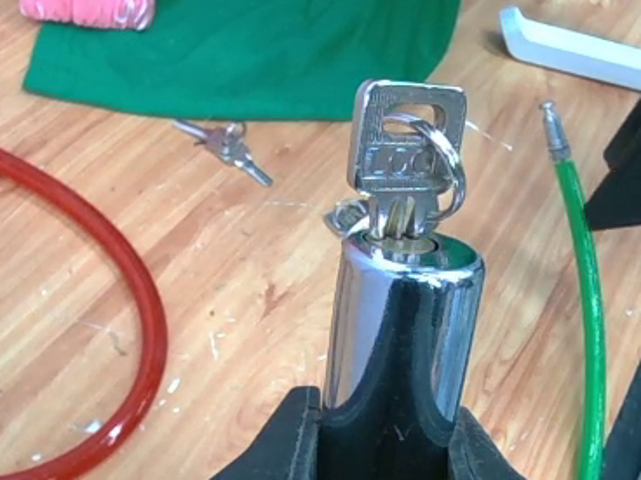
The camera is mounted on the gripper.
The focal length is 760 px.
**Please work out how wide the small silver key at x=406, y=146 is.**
16 mm

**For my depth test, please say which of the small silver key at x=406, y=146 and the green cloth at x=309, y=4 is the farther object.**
the green cloth

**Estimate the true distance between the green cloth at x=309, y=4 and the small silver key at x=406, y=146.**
480 mm

